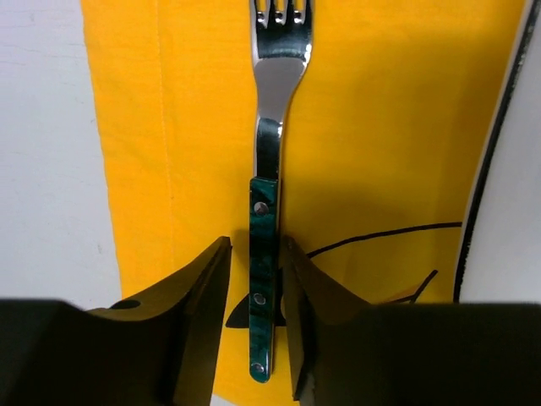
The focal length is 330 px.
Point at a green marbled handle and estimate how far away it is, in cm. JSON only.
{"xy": [264, 189], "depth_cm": 13.2}
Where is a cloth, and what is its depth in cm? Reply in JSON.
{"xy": [393, 106], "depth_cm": 11.0}
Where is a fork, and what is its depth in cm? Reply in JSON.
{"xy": [281, 31], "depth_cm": 11.3}
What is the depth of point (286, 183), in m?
0.14
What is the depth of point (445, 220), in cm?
11.4
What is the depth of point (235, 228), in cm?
15.6
